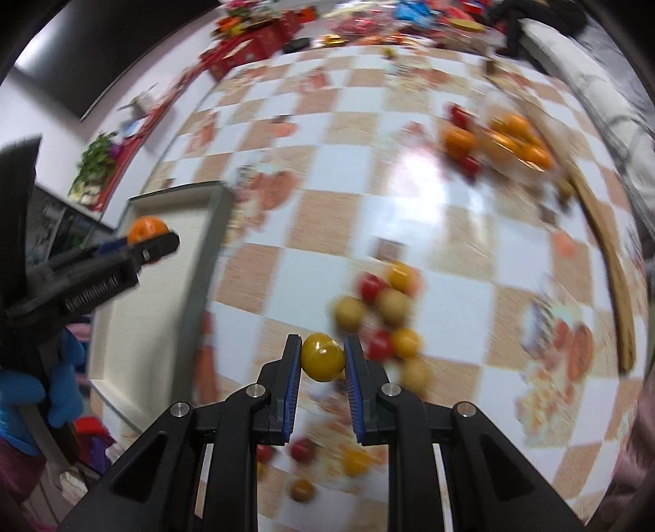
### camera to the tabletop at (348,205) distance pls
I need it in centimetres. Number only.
22.6

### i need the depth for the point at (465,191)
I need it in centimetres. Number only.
19.7

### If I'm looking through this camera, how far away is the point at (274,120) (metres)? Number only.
0.301

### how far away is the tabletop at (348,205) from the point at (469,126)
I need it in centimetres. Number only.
15.6

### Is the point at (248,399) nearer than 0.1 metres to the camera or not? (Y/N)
Y

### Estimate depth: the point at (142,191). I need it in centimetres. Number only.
126.0

